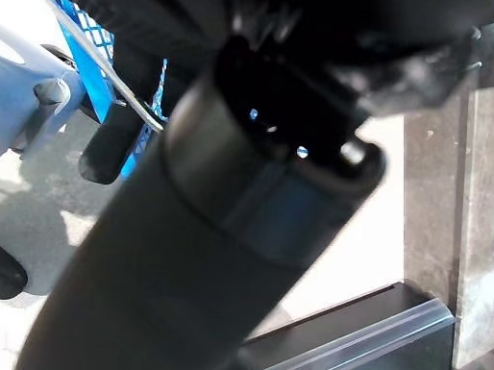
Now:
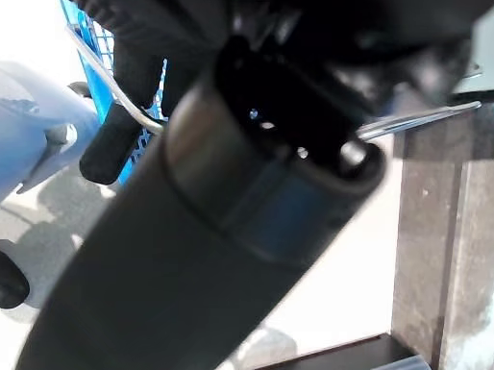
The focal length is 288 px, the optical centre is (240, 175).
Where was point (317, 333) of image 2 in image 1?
[331, 290]
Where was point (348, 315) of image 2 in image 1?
[360, 268]
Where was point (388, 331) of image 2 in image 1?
[402, 279]
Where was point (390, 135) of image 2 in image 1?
hidden
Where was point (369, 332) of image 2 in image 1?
[383, 283]
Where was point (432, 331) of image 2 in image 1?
[448, 272]
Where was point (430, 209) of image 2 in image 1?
[436, 149]
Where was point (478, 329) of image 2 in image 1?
[493, 265]
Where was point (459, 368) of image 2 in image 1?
[478, 306]
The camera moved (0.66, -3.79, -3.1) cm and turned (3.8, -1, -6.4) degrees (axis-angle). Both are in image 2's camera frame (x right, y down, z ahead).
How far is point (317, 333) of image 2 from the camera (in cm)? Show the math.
In image 1: (331, 290)
Lens distortion: small
Without the rotation = (331, 290) rotated by (-3.8, 1, 6.4) degrees = (324, 324)
Disparity in y = 324 - 333 = -9 px, too small to triangulate
Depth ~ 62.5 cm
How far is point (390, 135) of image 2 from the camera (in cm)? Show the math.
In image 1: hidden, so can't triangulate
Depth ~ 59.6 cm
